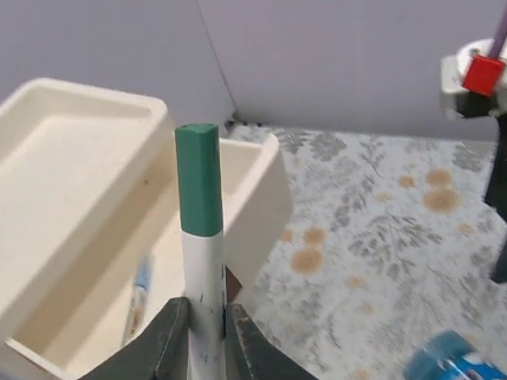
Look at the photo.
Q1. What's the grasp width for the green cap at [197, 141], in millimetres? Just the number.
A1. 11

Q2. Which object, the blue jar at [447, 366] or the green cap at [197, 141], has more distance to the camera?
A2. blue jar

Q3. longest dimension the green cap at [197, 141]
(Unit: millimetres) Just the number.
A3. 32

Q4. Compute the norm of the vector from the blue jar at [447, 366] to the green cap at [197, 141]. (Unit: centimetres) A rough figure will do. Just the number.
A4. 36

